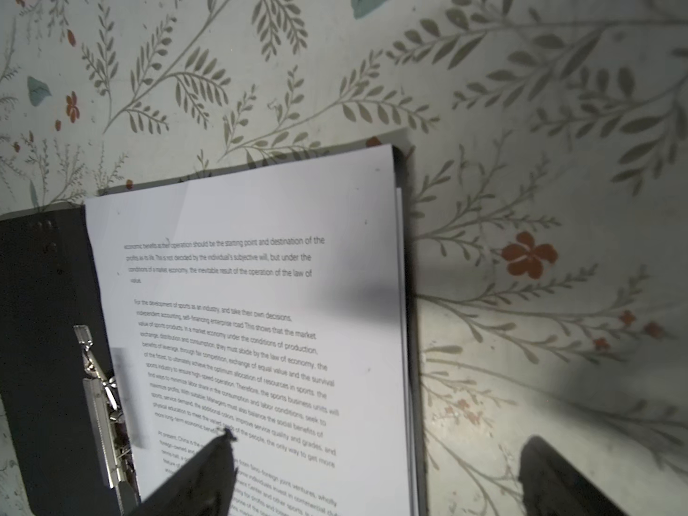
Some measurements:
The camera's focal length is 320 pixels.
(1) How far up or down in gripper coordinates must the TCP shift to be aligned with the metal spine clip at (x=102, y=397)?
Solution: Move the gripper 7.0 centimetres down.
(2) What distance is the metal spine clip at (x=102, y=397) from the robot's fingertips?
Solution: 20.8 centimetres from the fingertips.
